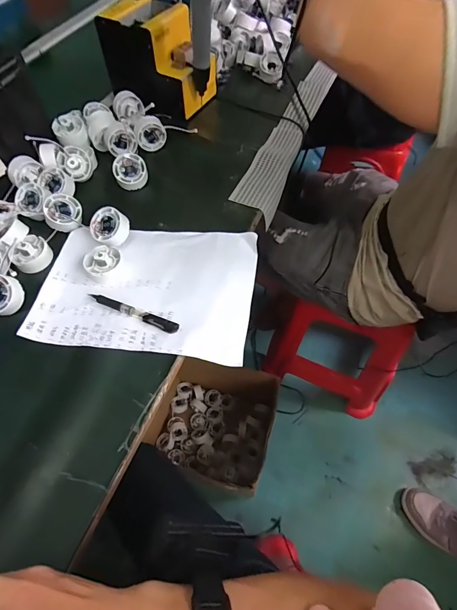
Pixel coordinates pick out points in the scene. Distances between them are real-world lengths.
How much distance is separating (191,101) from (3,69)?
1.047 feet

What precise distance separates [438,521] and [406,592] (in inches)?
34.58

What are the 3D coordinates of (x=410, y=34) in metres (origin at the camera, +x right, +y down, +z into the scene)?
(0.160, -0.237, 0.321)

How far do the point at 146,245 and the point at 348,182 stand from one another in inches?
22.93

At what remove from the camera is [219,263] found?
50.6cm

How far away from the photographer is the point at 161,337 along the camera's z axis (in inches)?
17.62

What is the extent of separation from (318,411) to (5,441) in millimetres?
908

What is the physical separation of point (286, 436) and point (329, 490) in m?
0.196

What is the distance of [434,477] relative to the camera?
993 mm

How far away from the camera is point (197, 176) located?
0.692 metres

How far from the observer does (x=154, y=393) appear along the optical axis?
403 millimetres

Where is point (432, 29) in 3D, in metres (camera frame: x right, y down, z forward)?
(0.177, -0.238, 0.316)

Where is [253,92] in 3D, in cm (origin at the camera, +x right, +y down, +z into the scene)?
(5.6, -47.8, 81.5)

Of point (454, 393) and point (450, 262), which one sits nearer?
point (450, 262)

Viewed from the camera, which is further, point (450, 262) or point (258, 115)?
point (258, 115)

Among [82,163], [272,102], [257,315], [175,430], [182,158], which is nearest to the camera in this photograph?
[82,163]

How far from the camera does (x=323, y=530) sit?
3.185 feet

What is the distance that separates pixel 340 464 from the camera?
3.365 feet

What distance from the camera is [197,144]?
27.86 inches

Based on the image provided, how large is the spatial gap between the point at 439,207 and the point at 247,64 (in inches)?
22.64

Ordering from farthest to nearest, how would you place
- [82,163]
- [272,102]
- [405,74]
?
[272,102], [82,163], [405,74]

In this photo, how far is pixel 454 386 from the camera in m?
1.086

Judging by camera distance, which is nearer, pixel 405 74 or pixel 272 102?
pixel 405 74
